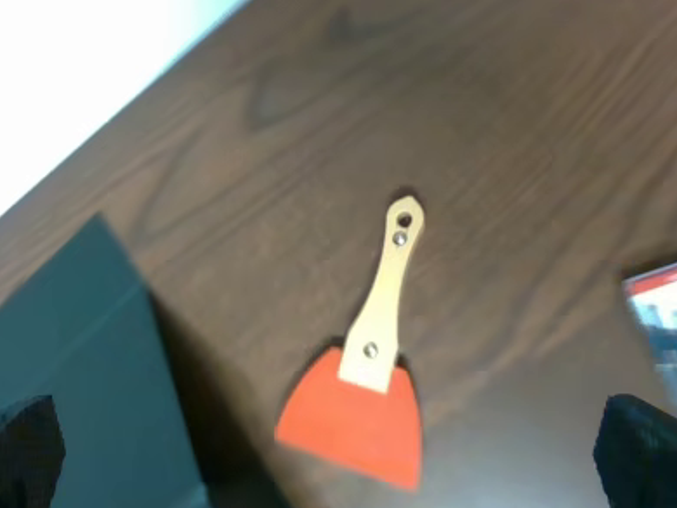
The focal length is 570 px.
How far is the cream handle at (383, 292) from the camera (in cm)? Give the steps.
Actual span ≈ 13.2 cm
Opposite edges: (362, 386), (406, 197)
Apparent span = √((406 − 362)² + (386 − 197)²) = 194 px
Depth = focal length × actual span / apparent span = 570 × 13.2 / 194 = 38.8 cm
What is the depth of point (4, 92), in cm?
38.9
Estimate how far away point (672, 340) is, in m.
0.328
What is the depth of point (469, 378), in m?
0.361
